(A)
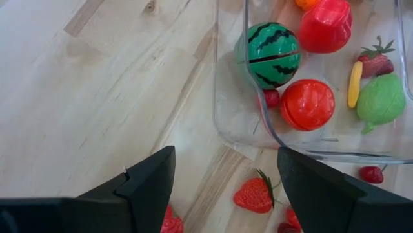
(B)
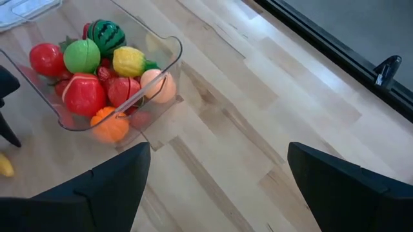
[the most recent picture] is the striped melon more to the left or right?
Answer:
left
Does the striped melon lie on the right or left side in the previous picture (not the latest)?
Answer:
right
